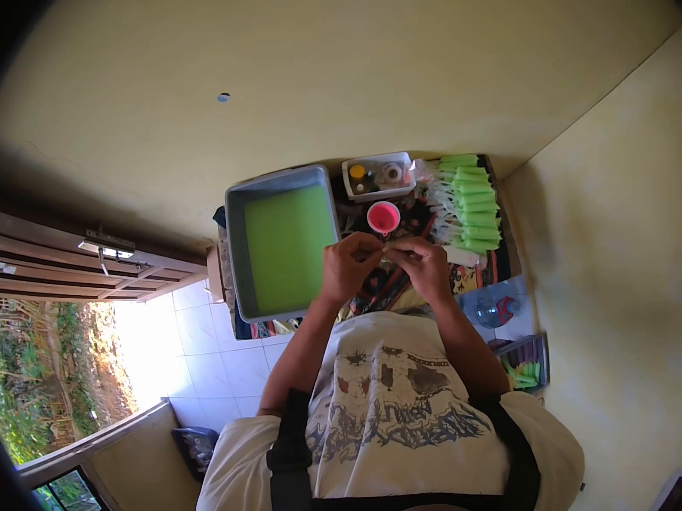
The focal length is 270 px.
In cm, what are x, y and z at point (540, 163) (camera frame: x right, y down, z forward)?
(75.7, -36.2, 75.7)

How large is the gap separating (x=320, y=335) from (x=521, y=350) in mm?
1168

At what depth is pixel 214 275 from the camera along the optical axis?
3.822 feet

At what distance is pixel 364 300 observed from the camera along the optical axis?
0.765m

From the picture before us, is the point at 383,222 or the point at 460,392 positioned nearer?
the point at 460,392

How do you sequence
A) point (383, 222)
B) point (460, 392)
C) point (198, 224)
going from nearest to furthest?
point (460, 392), point (383, 222), point (198, 224)

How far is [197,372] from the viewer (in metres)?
1.463

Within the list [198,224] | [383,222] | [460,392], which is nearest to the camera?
[460,392]

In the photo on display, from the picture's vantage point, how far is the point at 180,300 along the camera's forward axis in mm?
1517

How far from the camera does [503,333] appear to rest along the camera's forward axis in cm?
128.1

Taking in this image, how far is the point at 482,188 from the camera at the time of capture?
2.373 feet

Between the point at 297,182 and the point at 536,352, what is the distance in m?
1.327

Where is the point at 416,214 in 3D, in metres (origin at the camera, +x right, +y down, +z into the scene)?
(0.236, -0.132, 0.807)

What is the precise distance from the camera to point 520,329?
44.95 inches

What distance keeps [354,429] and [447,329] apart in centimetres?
24.8

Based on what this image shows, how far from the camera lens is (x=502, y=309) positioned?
969 mm

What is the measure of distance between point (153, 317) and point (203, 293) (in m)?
0.556

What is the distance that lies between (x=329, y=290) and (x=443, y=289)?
0.189 metres

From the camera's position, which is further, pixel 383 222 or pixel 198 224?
pixel 198 224

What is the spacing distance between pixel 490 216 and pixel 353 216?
1.407 ft

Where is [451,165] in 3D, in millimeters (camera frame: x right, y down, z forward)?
(363, -302, 792)

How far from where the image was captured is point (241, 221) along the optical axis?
761 mm
